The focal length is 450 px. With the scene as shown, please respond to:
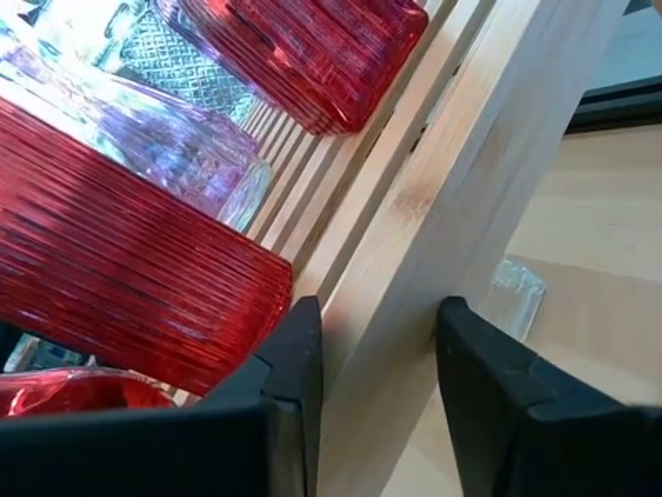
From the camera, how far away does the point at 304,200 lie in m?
0.165

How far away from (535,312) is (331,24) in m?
0.200

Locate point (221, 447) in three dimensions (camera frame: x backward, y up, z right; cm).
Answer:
(-3.8, -1.7, -0.9)

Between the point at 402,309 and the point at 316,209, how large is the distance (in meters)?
0.064

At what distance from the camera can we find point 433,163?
10.6cm

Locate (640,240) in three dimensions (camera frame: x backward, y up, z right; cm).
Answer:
(-23.2, 0.4, 16.6)

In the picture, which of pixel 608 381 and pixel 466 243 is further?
pixel 608 381

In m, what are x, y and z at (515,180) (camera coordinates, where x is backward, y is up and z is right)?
(-0.111, 0.017, 0.047)

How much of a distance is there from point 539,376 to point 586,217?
0.795 feet

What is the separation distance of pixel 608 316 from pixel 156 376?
0.217 meters

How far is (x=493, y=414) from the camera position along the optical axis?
0.213 feet

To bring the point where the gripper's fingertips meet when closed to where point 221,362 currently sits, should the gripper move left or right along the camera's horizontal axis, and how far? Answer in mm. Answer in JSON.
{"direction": "left", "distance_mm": 45}

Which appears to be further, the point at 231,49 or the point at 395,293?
the point at 231,49

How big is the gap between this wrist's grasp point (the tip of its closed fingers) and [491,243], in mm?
33

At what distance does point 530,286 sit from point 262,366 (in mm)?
245

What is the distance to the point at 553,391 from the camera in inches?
2.37

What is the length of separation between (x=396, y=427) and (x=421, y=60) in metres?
0.117

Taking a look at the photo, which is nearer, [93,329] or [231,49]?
[93,329]

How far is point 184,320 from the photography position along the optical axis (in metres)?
0.126

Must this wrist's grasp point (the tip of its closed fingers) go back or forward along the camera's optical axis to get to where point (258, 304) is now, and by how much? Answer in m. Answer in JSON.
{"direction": "forward", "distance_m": 0.024}

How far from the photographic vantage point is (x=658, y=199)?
0.236 m

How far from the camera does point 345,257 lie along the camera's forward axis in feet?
0.410

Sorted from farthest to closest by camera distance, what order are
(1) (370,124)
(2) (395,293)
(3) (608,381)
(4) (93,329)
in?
(3) (608,381) > (1) (370,124) > (4) (93,329) > (2) (395,293)

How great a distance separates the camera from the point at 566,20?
110 millimetres

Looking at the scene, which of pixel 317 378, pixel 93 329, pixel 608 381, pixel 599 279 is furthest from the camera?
pixel 599 279

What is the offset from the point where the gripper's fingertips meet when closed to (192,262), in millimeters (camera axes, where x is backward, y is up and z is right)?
(-17, 14, -53)

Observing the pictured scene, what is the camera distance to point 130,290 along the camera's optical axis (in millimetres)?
121
